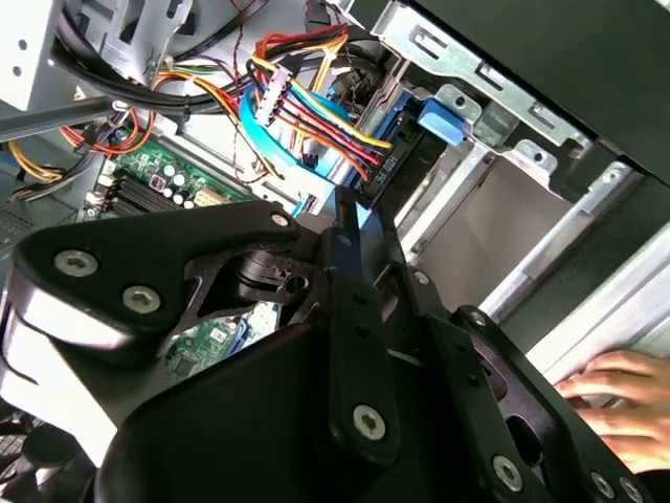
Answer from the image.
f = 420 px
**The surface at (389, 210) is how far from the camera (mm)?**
167 millimeters

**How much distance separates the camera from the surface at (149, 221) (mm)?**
85 millimeters

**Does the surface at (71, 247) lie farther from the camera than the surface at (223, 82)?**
Nope

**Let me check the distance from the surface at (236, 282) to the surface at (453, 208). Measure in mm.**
246 millimeters

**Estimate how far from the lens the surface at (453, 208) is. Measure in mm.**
320 millimeters

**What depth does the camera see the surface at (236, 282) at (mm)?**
108 millimeters

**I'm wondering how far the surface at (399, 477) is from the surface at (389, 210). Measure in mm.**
113 millimeters

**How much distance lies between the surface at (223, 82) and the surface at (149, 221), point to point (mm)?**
232 millimeters

